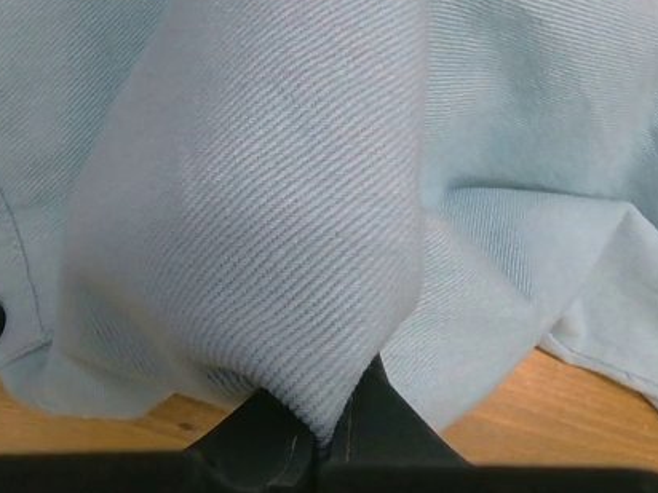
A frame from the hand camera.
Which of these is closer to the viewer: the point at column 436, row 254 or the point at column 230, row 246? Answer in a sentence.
When the point at column 436, row 254 and the point at column 230, row 246 are compared by distance to the camera, the closer is the point at column 230, row 246.

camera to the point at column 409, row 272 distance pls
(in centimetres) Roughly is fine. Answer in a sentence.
The point at column 409, row 272 sits 12 cm from the camera.

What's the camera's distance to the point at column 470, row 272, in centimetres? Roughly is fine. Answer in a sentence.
From the lens, the point at column 470, row 272 is about 20 cm away.

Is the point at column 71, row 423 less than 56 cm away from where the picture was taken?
yes

